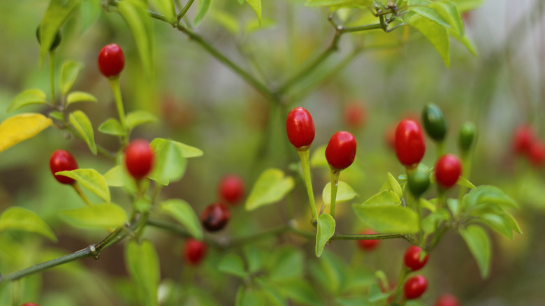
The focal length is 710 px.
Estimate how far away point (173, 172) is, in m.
0.145
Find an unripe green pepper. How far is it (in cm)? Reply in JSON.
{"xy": [434, 122], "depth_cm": 16.7}
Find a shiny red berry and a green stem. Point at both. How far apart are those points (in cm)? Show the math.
Shiny red berry: at (409, 142), depth ~ 15.9 cm
Green stem: at (308, 181), depth ~ 17.0 cm
Offset in the image plane ~ 2.4 cm
Depth offset = 17.0 - 15.9 = 1.1 cm
Distance = sqrt(offset in the image plane**2 + depth offset**2) = sqrt(2.4**2 + 1.1**2) = 2.6 cm
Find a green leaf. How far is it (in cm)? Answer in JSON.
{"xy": [95, 216], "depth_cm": 15.0}
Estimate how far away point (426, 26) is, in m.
0.164
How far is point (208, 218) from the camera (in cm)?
20.5
